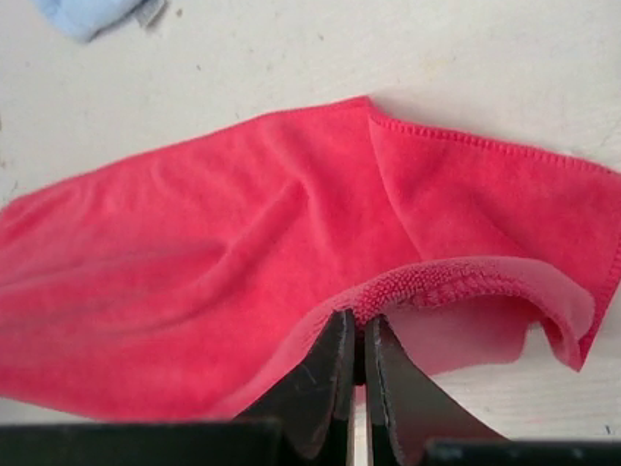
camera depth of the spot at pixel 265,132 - 365 mm.
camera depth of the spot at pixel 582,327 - 260 mm.
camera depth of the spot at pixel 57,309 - 451 mm.
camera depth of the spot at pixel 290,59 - 382 mm.
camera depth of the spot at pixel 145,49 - 463 mm.
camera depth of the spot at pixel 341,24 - 359 mm.
